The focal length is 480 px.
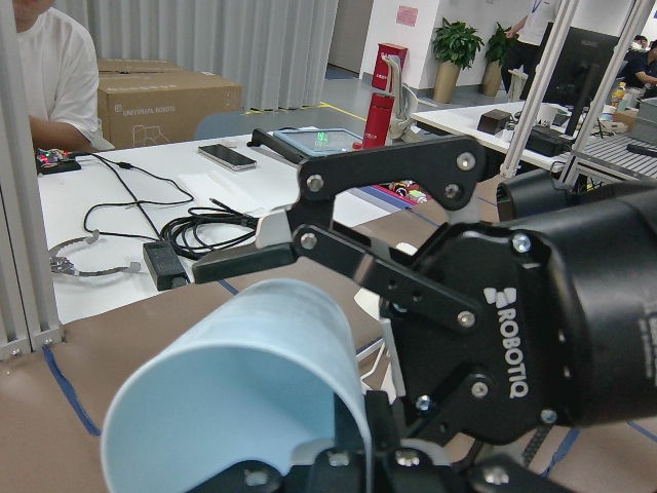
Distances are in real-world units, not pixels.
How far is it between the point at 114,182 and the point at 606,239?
1085 mm

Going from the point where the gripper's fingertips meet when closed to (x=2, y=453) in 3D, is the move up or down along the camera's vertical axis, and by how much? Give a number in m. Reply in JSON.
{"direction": "down", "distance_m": 0.121}

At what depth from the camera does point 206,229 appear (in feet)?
3.10

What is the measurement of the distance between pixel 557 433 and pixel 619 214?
481 millimetres

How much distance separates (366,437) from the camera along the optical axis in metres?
0.12

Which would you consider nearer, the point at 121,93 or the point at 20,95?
the point at 20,95

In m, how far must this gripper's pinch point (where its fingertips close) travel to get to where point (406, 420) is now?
0.02

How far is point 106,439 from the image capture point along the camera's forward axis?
0.13 meters

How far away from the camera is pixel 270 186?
3.879 feet

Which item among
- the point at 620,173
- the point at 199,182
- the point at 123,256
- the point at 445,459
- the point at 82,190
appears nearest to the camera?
the point at 445,459

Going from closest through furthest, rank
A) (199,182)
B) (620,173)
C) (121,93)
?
(199,182)
(620,173)
(121,93)

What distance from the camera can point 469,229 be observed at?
16.1 cm

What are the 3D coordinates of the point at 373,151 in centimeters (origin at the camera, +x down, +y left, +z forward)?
(-3.1, -1.4, 15.4)

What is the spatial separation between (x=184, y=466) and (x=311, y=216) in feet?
0.31

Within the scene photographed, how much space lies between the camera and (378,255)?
0.16 m

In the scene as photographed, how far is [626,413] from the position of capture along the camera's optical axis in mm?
146

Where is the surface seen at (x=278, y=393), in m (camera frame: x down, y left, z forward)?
(0.060, 0.022, 0.196)

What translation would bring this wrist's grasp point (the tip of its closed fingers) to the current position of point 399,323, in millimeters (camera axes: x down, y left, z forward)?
(-32, -12, 6)

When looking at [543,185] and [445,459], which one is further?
[543,185]

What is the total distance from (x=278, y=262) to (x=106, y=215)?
88.1 cm

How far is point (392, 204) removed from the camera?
1.18 m

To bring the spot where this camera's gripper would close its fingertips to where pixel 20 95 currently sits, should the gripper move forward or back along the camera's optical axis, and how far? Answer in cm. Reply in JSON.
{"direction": "forward", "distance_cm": 23.3}

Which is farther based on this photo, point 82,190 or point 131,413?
point 82,190

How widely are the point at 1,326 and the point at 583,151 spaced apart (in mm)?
1971

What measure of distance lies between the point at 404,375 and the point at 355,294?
54.8 cm

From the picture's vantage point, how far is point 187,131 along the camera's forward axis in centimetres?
298.6

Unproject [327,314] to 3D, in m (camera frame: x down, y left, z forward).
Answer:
(0.025, 0.001, 0.177)
